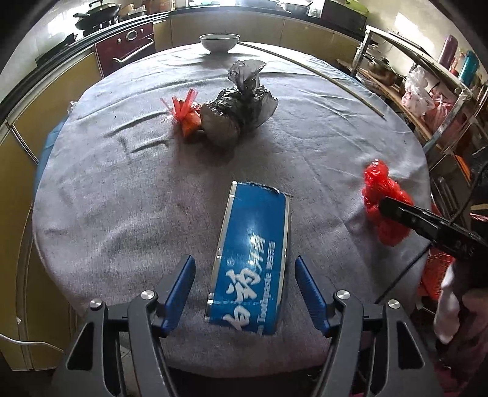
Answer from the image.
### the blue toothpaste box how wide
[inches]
1.5 in

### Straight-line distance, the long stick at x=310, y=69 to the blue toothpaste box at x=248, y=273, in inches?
21.6 in

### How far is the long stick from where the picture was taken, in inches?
15.3 in

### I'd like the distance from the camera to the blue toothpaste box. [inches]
3.8 in

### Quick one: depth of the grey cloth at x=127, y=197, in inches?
6.7 in

